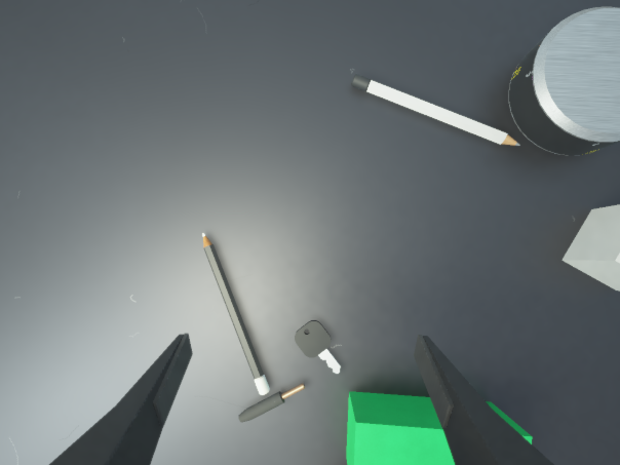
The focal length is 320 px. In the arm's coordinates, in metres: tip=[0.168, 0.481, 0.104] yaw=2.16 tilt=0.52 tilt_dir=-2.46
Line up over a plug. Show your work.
Plug: pixel (268, 403)
Where the gripper would land: (309, 309)
Gap right in the picture: about -0.029 m
Gap up in the picture: about -0.066 m
Picture right, in the arm's axes = (cos(yaw), sin(yaw)) = (cos(2.16), sin(2.16)) = (-0.556, 0.831)
Picture up, in the arm's axes = (-sin(yaw), cos(yaw)) = (-0.831, -0.556)
Move = gap right * picture right + gap up * picture up = -0.029 * (-0.556, 0.831) + (-0.066) * (-0.831, -0.556) = (0.071, 0.013) m
Goal = tip + move = (0.168, 0.481) + (0.071, 0.013) = (0.239, 0.494) m
Length of the move = sqrt(0.071^2 + 0.013^2) = 0.072 m
Lined up before the move (within 0.02 m)? 0.072 >= 0.02, so no
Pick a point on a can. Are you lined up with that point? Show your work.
Can: pixel (575, 84)
Where the gripper would land: (309, 309)
Gap right in the picture: about 0.162 m
Gap up in the picture: about 0.143 m
Picture right, in the arm's axes = (cos(yaw), sin(yaw)) = (cos(2.16), sin(2.16)) = (-0.556, 0.831)
Picture up, in the arm's axes = (-sin(yaw), cos(yaw)) = (-0.831, -0.556)
Move = gap right * picture right + gap up * picture up = 0.162 * (-0.556, 0.831) + 0.143 * (-0.831, -0.556) = (-0.209, 0.055) m
Goal = tip + move = (0.168, 0.481) + (-0.209, 0.055) = (-0.041, 0.536) m
Length of the move = sqrt((-0.209)^2 + 0.055^2) = 0.216 m
Lined up (within 0.02 m)? 0.216 >= 0.02, so no
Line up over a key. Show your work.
Key: pixel (316, 343)
Where the gripper would land: (309, 309)
Gap right in the picture: about 0.006 m
Gap up in the picture: about -0.024 m
Picture right, in the arm's axes = (cos(yaw), sin(yaw)) = (cos(2.16), sin(2.16)) = (-0.556, 0.831)
Picture up, in the arm's axes = (-sin(yaw), cos(yaw)) = (-0.831, -0.556)
Move = gap right * picture right + gap up * picture up = 0.006 * (-0.556, 0.831) + (-0.024) * (-0.831, -0.556) = (0.017, 0.018) m
Goal = tip + move = (0.168, 0.481) + (0.017, 0.018) = (0.185, 0.499) m
Length of the move = sqrt(0.017^2 + 0.018^2) = 0.025 m
Lined up before the move (within 0.02 m)? 0.025 >= 0.02, so no
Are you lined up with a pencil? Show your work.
Pencil: pixel (235, 317)
Where the gripper would land: (309, 309)
Gap right in the picture: about -0.052 m
Gap up in the picture: about -0.006 m
Picture right, in the arm's axes = (cos(yaw), sin(yaw)) = (cos(2.16), sin(2.16)) = (-0.556, 0.831)
Picture up, in the arm's axes = (-sin(yaw), cos(yaw)) = (-0.831, -0.556)
Move = gap right * picture right + gap up * picture up = -0.052 * (-0.556, 0.831) + (-0.006) * (-0.831, -0.556) = (0.034, -0.040) m
Goal = tip + move = (0.168, 0.481) + (0.034, -0.040) = (0.202, 0.441) m
Length of the move = sqrt(0.034^2 + (-0.040)^2) = 0.052 m
Lined up (within 0.02 m)? 0.052 >= 0.02, so no
